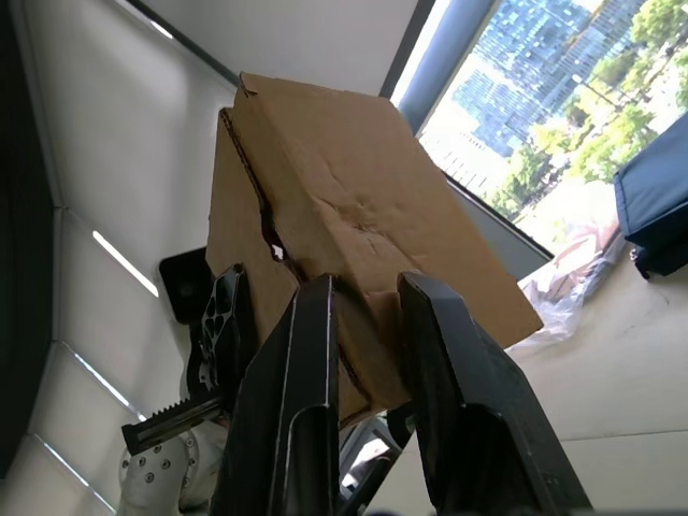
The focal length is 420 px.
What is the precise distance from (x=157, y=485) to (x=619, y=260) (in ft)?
1.767

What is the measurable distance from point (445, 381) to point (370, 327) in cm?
3.5

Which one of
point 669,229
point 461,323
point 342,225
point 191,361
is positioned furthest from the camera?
point 669,229

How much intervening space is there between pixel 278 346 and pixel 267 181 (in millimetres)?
72

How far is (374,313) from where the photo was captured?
0.327 feet

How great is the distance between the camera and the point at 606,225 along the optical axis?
1.834 ft

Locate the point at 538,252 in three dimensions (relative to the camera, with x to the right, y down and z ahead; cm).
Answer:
(44.8, -0.8, 98.9)

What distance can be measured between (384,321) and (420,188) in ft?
0.199

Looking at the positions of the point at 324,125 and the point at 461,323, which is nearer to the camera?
the point at 461,323

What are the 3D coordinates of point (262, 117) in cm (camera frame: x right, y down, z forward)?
(-2.5, -4.1, 12.7)

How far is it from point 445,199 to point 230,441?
11.3 cm

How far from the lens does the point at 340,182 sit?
127 mm

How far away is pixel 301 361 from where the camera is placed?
2.69 inches

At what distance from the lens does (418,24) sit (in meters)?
0.731

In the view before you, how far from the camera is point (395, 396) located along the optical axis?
0.320ft

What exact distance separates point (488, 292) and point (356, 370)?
53 millimetres

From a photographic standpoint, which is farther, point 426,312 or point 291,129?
point 291,129

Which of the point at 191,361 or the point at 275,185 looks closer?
the point at 275,185

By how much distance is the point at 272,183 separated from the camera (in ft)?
0.425

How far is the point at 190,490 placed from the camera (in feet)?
0.875

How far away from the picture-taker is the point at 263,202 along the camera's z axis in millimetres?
134

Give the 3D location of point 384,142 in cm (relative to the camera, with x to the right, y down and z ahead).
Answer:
(1.4, -4.0, 15.1)

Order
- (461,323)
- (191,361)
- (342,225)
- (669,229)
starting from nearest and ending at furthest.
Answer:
(461,323), (342,225), (191,361), (669,229)
